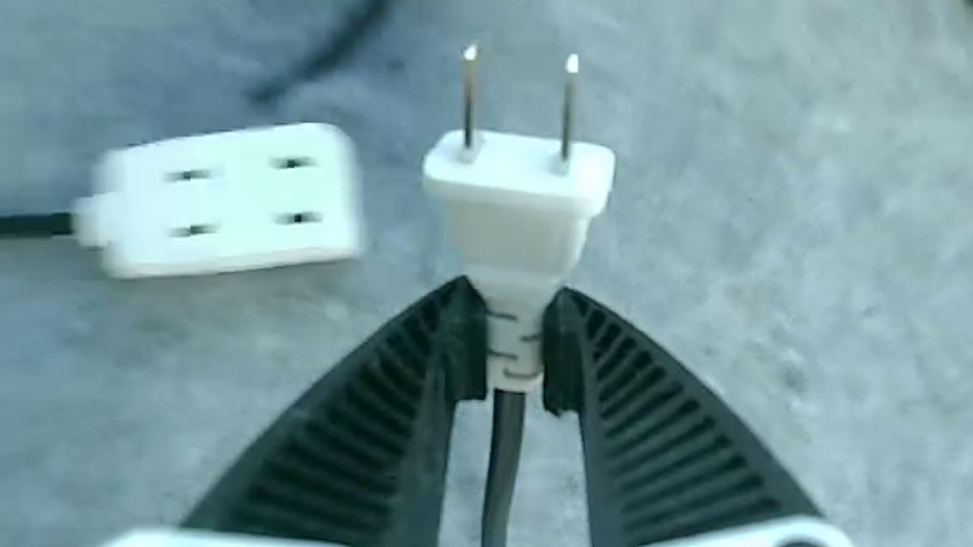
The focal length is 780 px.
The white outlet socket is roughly 0.032 metres across.
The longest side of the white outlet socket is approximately 0.069 metres.
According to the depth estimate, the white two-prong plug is 0.115 metres from the camera.
